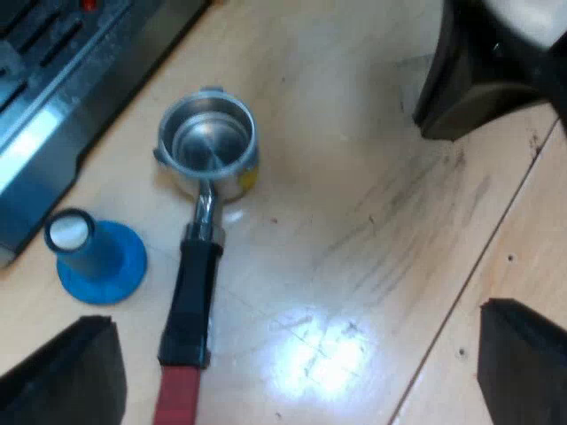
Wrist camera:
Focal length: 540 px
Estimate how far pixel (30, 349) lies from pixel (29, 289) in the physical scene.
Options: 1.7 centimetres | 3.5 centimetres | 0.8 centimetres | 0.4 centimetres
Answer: 3.5 centimetres
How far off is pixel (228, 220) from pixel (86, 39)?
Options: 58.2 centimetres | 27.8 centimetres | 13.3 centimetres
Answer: 13.3 centimetres
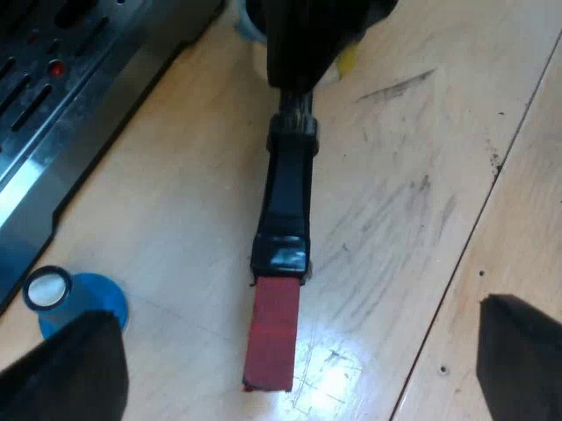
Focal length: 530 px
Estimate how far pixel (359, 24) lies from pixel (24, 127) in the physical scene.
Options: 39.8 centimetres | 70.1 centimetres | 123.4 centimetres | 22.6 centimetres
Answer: 22.6 centimetres
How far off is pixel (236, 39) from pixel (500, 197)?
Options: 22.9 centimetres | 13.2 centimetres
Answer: 22.9 centimetres
